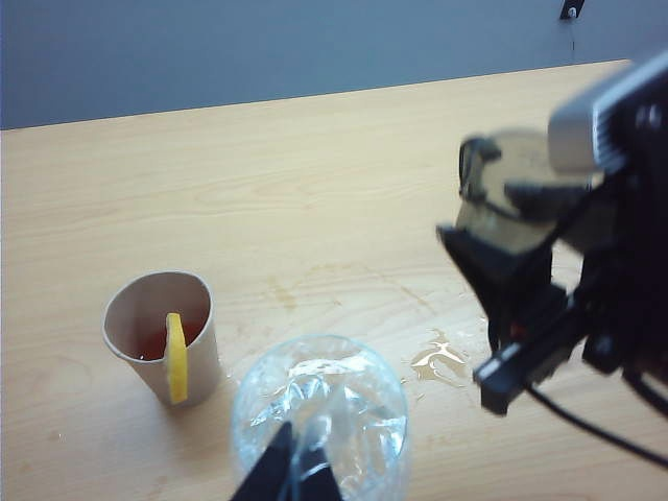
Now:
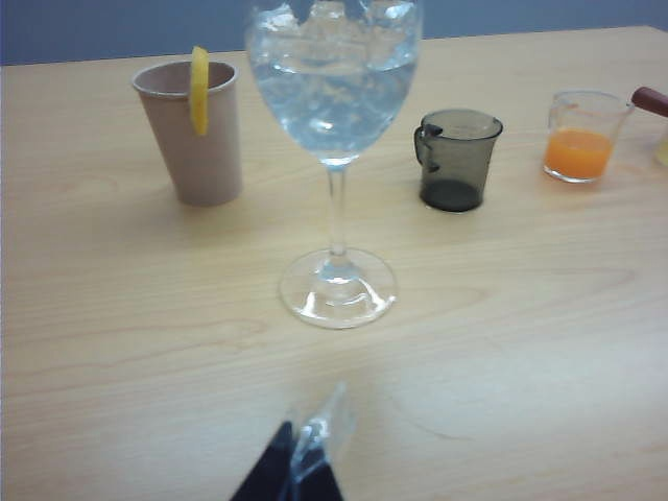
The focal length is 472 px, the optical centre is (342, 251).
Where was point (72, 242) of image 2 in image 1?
[57, 474]
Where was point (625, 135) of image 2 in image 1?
hidden
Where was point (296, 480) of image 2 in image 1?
on the gripper
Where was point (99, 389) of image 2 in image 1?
out of view
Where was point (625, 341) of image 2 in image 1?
out of view
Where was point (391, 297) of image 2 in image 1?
out of view
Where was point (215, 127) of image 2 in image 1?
[193, 365]
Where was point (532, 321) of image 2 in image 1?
out of view
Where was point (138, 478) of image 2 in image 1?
out of view
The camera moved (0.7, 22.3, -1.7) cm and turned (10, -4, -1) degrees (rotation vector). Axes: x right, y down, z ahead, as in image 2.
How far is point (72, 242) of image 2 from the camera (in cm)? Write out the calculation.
Match in image 1: (57, 474)
Lens distortion: small
Without the rotation = (57, 474) rotated by (-10, 4, 1) degrees = (69, 567)
Parallax in y = 567 − 242 = 325 px
Pixels from centre = 567 − 251 = 316 px
Depth = (focal length × move down − pixels from centre × move ahead) / parallax = (472 × 22.3 − 316 × (-1.7)) / 325 = (10525.6 − (-537.2)) / 325 = 11062.8 / 325 = 34.0 cm
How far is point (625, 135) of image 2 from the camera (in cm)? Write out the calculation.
Match in image 1: hidden, so can't triangulate
Depth ≈ 47.5 cm
